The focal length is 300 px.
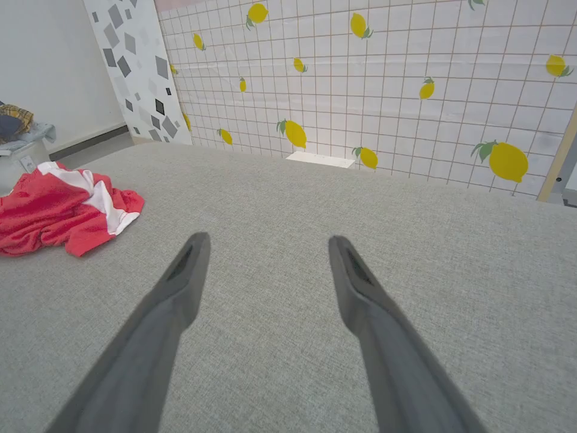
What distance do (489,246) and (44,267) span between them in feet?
1.335

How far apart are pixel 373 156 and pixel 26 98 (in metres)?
1.643

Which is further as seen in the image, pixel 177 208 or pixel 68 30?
pixel 68 30

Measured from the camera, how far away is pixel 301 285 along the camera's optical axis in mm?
227

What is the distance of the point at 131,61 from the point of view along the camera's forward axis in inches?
45.41

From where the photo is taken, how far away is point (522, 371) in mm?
170

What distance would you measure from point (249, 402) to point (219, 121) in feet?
3.431

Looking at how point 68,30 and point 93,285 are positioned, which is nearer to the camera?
point 93,285

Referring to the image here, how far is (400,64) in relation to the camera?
68.3 cm

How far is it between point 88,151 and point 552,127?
187.3 centimetres

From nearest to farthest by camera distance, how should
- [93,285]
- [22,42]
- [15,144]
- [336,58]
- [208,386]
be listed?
[208,386]
[93,285]
[336,58]
[15,144]
[22,42]

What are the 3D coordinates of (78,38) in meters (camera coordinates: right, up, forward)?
(-1.072, 0.917, 1.390)

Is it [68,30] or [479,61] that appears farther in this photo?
[68,30]

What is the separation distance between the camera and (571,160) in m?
0.607

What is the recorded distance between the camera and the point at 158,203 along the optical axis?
34.9 cm

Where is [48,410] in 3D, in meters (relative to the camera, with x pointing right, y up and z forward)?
(-0.149, -0.121, 0.166)

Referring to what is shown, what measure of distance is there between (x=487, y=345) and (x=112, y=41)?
1.523 meters

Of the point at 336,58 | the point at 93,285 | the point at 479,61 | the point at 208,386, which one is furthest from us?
the point at 336,58

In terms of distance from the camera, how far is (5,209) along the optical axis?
26.3cm

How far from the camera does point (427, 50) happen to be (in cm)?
64.4

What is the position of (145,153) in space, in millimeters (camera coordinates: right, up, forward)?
(-267, 119, 533)

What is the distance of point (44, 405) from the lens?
16.9 centimetres

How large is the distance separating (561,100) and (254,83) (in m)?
0.719
